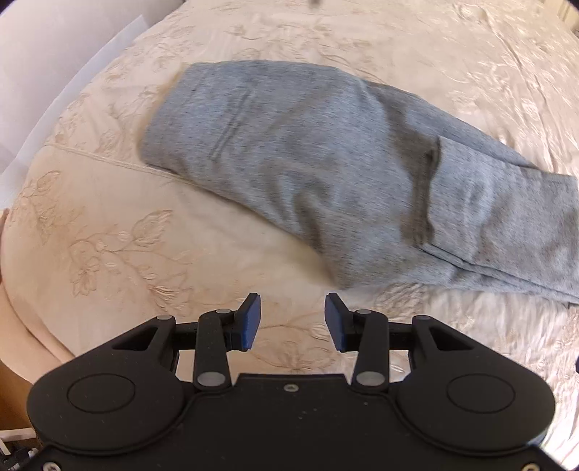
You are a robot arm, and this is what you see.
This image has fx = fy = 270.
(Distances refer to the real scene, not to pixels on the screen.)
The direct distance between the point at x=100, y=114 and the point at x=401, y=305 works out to twenty-one inches.
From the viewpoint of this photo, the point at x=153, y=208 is eleven inches away.
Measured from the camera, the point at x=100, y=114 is thirteen inches away.
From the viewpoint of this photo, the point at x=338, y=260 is nine inches away.
